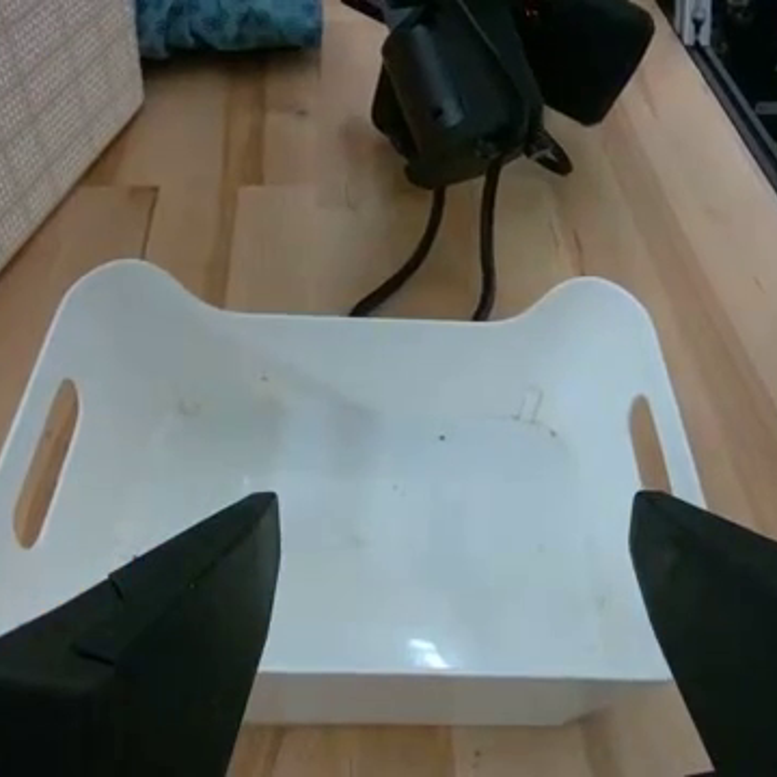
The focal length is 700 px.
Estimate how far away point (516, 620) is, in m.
0.254
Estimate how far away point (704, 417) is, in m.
0.314
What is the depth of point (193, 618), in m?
0.072
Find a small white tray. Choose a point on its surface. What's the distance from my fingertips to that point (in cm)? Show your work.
Where the fingertips would meet: at (461, 517), depth ≈ 11.0 cm
Small white tray: at (346, 475), depth ≈ 28.6 cm
Ahead = object depth - fingertip depth = 28.6 - 11.0 = 17.6 cm
Right of the fingertips ≈ -3.1 cm
Down from the fingertips ≈ 1.4 cm
Distance = √(ahead² + right² + down²) = √(17.6² + (-3.1)² + 1.4²) = 17.9 cm
